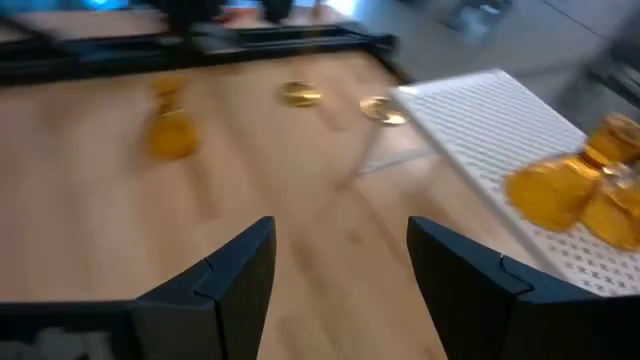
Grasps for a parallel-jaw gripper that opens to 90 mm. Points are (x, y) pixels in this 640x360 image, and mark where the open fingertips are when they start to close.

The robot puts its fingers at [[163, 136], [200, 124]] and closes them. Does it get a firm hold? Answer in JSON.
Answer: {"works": false, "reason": "misses"}

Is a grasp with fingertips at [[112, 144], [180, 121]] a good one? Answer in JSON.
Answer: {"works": false, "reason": "slips"}

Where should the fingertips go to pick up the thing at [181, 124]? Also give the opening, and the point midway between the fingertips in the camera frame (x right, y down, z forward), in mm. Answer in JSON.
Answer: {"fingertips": [[133, 112], [198, 103]], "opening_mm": 72, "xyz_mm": [-178, -85, 381]}

